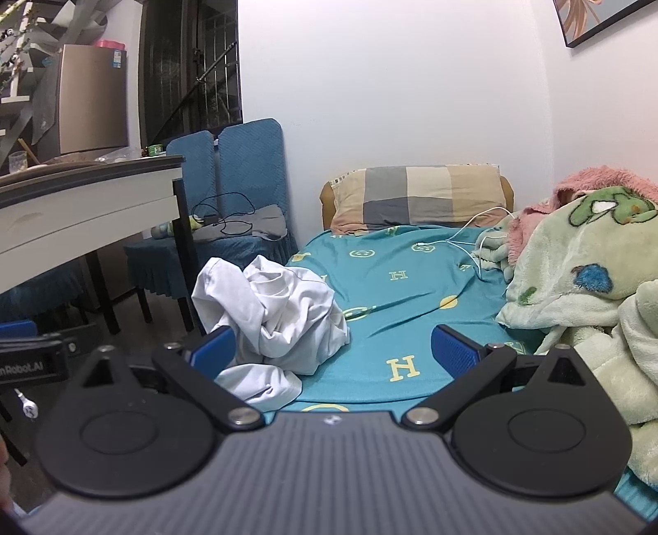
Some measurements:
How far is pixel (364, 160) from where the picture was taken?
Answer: The z-distance from the camera to pixel (364, 160) is 1340 millimeters.
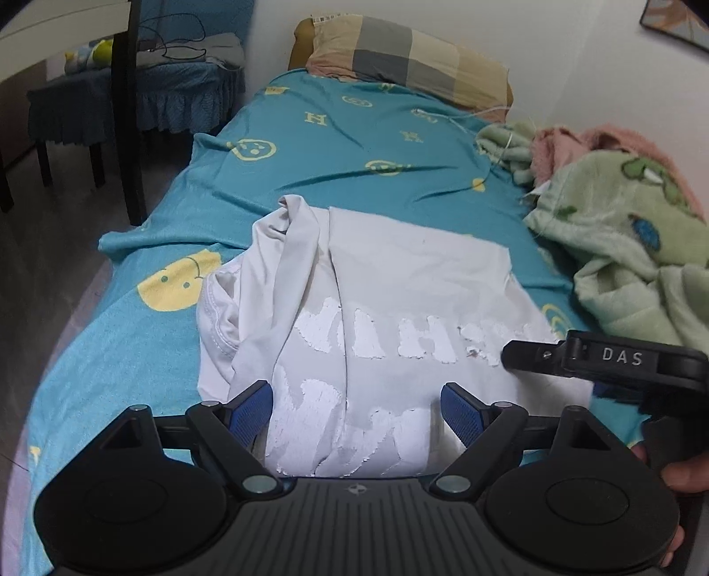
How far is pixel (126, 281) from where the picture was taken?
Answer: The z-distance from the camera to pixel (126, 281) is 245 millimeters.
